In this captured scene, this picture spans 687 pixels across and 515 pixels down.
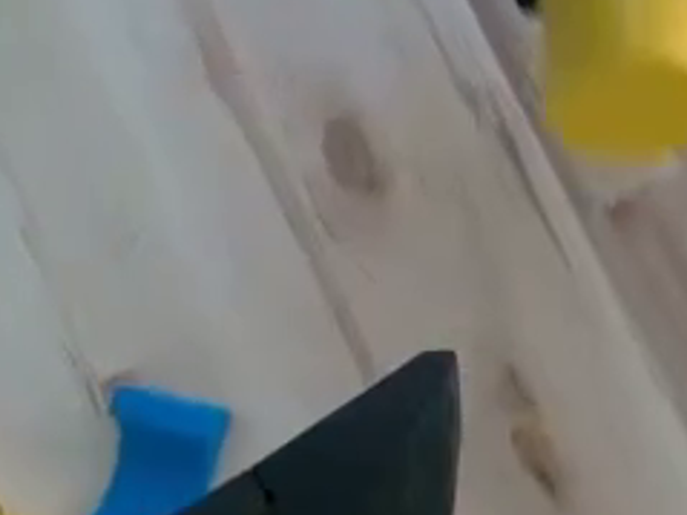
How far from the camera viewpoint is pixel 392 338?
0.340 metres

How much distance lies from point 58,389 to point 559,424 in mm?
173

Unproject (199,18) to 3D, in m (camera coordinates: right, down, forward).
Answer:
(-0.051, -0.090, 0.371)

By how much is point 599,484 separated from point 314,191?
0.147 metres

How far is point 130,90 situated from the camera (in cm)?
37.0

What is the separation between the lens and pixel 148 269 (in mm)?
357

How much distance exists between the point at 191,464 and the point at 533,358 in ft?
0.393

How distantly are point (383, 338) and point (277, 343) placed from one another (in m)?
0.037

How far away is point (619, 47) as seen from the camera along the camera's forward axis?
5.76 inches

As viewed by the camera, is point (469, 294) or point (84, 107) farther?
point (84, 107)

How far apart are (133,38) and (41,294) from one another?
0.323 feet

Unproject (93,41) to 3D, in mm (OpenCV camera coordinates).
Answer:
(-89, -80, 375)

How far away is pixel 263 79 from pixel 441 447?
0.930 ft

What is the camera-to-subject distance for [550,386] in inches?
12.92

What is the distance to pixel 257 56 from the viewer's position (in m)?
0.365

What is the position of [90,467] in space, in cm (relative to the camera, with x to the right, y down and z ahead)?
(-8.2, 7.1, 34.9)

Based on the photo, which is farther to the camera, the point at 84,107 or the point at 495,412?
the point at 84,107

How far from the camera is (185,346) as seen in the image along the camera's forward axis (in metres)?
0.350

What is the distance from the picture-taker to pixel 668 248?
329 millimetres

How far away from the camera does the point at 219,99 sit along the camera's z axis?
364 mm

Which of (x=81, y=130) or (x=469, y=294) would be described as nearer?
(x=469, y=294)
